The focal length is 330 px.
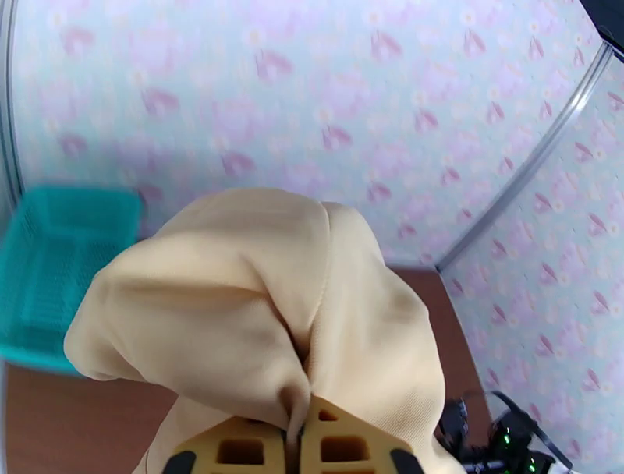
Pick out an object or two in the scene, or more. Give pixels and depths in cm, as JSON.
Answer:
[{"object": "basket", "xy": [46, 265], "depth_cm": 49.2}]

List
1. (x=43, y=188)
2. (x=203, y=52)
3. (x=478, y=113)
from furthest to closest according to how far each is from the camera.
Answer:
(x=478, y=113) → (x=43, y=188) → (x=203, y=52)

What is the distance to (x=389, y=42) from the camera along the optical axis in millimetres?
439

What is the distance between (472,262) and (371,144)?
1.801 ft

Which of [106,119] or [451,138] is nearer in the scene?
[106,119]

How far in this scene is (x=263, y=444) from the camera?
0.197 ft

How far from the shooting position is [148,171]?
0.55m

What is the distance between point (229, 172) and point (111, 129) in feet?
0.79

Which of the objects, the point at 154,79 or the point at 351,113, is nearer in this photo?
the point at 154,79

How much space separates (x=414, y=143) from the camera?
2.023ft

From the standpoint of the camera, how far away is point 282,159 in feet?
1.95

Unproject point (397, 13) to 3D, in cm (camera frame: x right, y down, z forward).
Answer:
(15.6, -36.6, 39.6)

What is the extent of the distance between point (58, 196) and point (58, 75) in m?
0.25

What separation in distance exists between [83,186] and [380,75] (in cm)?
58.2

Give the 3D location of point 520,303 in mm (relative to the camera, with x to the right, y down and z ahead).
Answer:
(607, 157, 726)

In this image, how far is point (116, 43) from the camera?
35.1cm

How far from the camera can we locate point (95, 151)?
484 millimetres

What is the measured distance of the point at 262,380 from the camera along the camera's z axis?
71mm
